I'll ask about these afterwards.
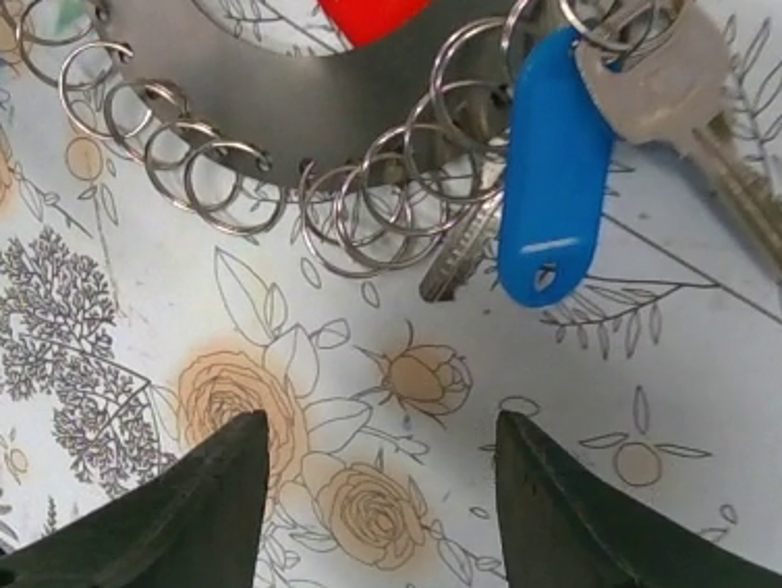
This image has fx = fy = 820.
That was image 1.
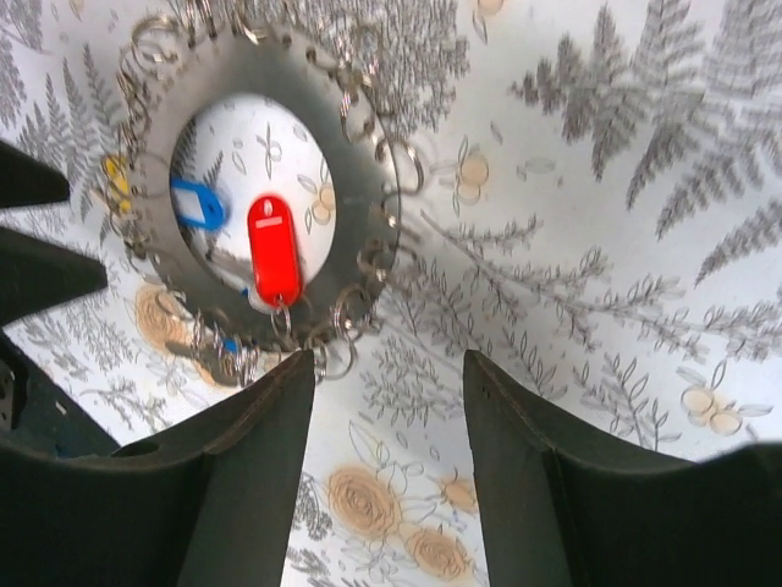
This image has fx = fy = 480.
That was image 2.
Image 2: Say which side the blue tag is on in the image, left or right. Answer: left
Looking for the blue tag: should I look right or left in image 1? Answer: right
